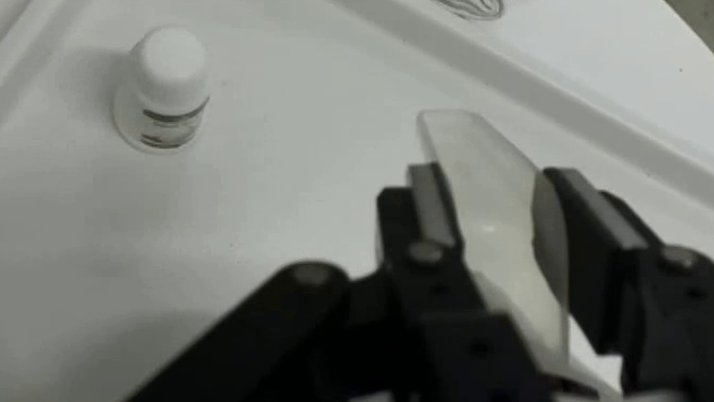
From the viewpoint of this photo, the surface at [298, 236] is 39.5 cm away.
The distance from the camera to the surface at [663, 161] is 46.5 cm.
As the crow flies, the surface at [580, 242] to the surface at [533, 258] is 0.9 cm.
The distance between the lens and the surface at [533, 258] is 15.4 cm.
